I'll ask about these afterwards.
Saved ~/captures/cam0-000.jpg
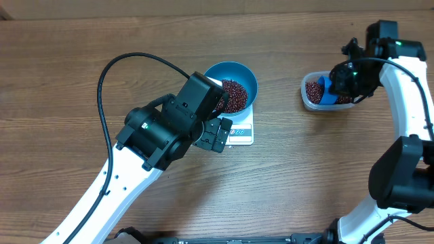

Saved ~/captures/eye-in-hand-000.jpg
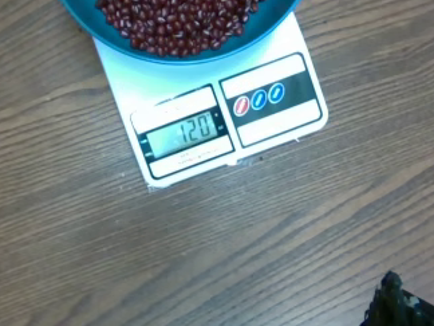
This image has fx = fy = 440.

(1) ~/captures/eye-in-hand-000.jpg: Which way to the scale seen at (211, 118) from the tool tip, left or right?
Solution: right
